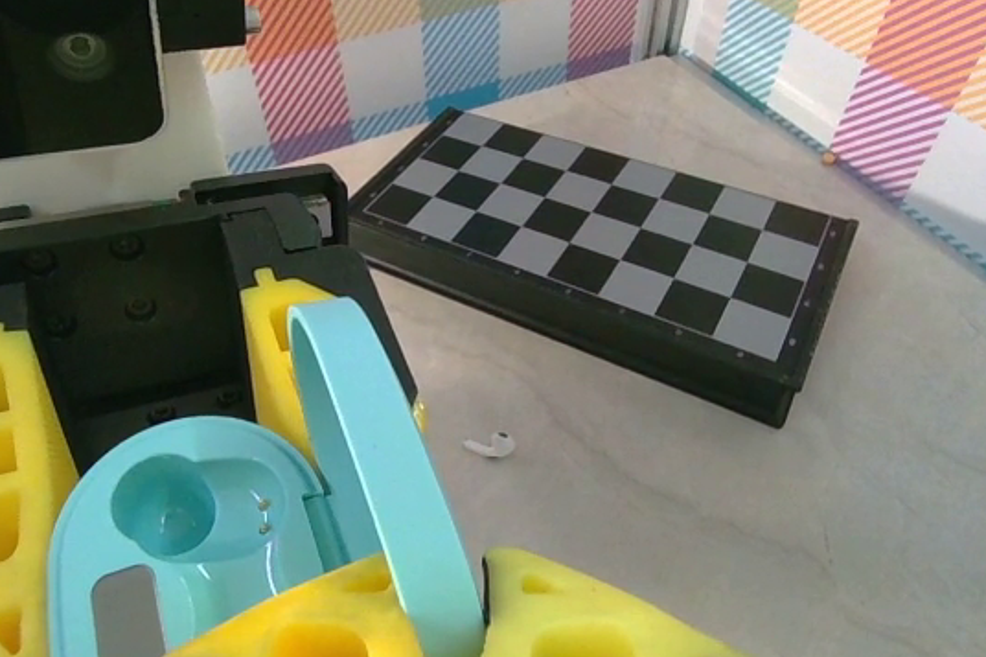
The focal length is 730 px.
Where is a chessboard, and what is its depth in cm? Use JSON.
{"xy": [698, 282], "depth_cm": 50.1}
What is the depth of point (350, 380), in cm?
8.3
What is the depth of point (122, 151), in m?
0.157
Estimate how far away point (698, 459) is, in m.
0.452
